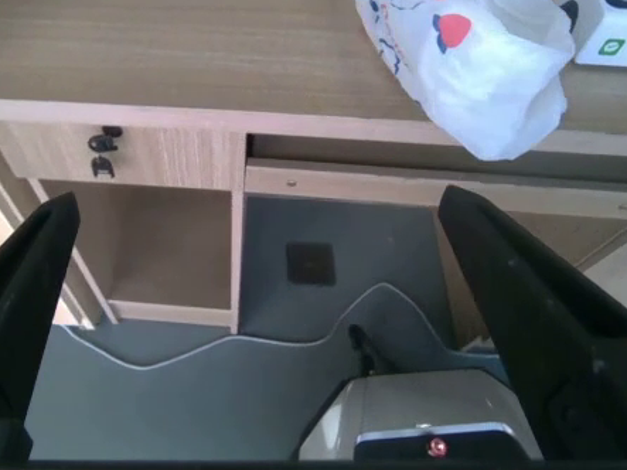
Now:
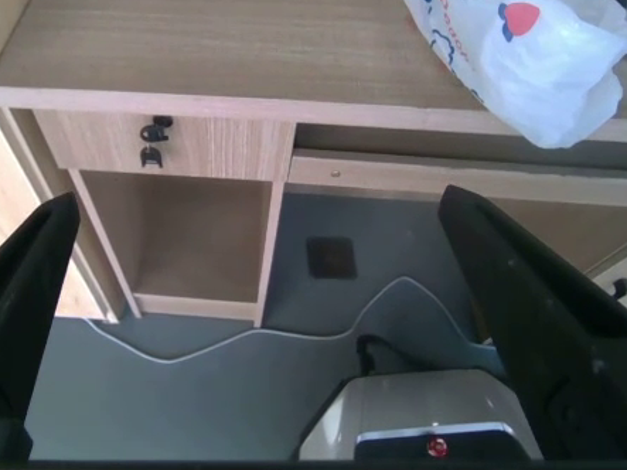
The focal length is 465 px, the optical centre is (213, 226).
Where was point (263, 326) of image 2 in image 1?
[240, 332]
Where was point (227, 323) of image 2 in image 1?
[203, 329]
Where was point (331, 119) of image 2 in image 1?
[279, 129]
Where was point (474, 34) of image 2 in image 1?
[412, 45]
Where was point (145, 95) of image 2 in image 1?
[91, 106]
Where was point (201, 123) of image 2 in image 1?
[151, 134]
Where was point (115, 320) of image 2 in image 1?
[91, 327]
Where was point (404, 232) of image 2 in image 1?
[383, 238]
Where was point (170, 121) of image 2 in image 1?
[120, 131]
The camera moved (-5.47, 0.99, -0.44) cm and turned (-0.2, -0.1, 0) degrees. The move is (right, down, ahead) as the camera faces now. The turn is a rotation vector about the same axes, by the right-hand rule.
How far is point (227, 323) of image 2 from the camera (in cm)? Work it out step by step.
In image 1: (203, 329)
Lens distortion: small
With the camera's turn undone = (203, 329) rotated by (0.2, 0.1, 0) degrees = (204, 327)
Shift in x = 204 − 227 = -23 px
Pixels from centre = 204 − 213 = -9 px
Depth = (focal length × move right − pixels from centre × move ahead) / shift = (465 × (-5.47) − (-9) × (-0.44)) / (-23) = (-2543.55 − 3.96) / (-23) = -2547.51 / (-23) = 110.8 cm
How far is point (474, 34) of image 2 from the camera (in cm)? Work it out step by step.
In image 1: (412, 45)
Lens distortion: small
With the camera's turn undone = (412, 45) rotated by (0.2, 0.1, 0) degrees = (413, 43)
Shift in x = 413 − 474 = -61 px
Pixels from centre = 413 − 213 = 200 px
Depth = (focal length × move right − pixels from centre × move ahead) / shift = (465 × (-5.47) − 200 × (-0.44)) / (-61) = (-2543.55 − (-88)) / (-61) = -2455.55 / (-61) = 40.3 cm
